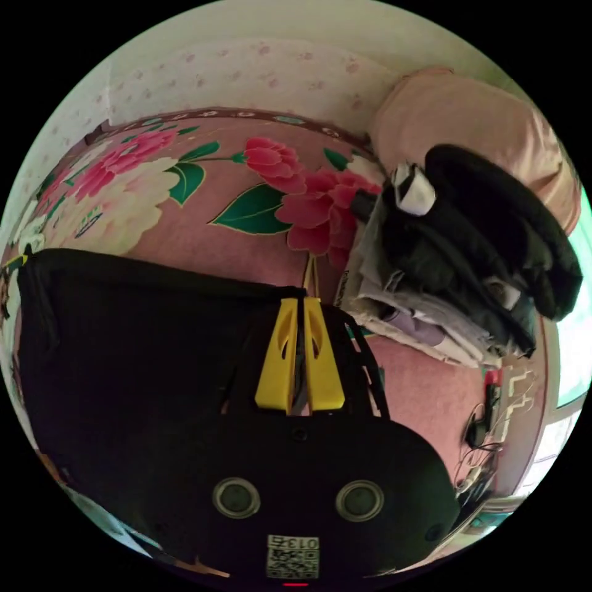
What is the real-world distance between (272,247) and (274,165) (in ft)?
1.14

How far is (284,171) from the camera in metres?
0.44

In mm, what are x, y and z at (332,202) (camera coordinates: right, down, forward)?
(96, -271, 433)

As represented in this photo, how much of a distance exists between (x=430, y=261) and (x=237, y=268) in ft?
0.93

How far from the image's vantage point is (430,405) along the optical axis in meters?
0.27

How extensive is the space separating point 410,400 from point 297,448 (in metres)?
0.35

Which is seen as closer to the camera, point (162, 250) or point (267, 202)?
point (162, 250)

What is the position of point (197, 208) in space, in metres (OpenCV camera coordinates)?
(-0.225, -0.203, 0.316)

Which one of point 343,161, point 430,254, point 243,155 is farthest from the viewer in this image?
point 343,161

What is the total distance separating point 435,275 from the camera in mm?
149

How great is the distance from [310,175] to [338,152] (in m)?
0.36

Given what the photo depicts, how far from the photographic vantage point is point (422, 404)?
268 mm

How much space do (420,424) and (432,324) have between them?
0.771 ft

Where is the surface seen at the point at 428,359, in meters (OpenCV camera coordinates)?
(0.293, 0.135, 0.310)

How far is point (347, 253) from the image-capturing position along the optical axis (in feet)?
1.20

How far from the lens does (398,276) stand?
19.0 cm

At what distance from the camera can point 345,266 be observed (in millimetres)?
350

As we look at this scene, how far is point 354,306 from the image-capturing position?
10.11 inches

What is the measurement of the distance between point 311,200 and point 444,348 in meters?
0.45

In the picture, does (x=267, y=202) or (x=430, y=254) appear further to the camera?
(x=267, y=202)

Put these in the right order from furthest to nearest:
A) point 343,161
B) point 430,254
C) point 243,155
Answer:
point 343,161 → point 243,155 → point 430,254

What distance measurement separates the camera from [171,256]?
26.4 centimetres

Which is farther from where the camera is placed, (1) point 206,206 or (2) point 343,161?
(2) point 343,161
